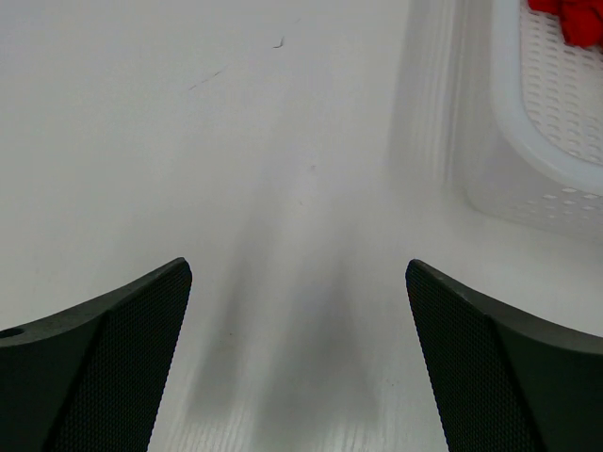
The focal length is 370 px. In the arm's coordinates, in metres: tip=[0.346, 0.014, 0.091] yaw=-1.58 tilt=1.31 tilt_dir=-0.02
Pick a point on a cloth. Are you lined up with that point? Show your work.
Cloth: pixel (580, 16)
Going straight down, the gripper lands at: (290, 309)
Gap right in the picture ≈ 0.230 m
Gap up in the picture ≈ 0.235 m
Picture right, in the arm's axes = (cos(yaw), sin(yaw)) = (cos(-1.58), sin(-1.58)) = (-0.009, -1.000)
Picture up, in the arm's axes = (-sin(yaw), cos(yaw)) = (1.000, -0.009)
Move = gap right × picture right + gap up × picture up = 0.230 × (-0.009, -1.000) + 0.235 × (1.000, -0.009) = (0.233, -0.232) m
Target = tip + move = (0.346, 0.014) + (0.233, -0.232) = (0.579, -0.218) m
Length of the move = √(0.233² + (-0.232)²) = 0.329 m
Lined up (within 0.02 m)? 0.329 ≥ 0.02, so no
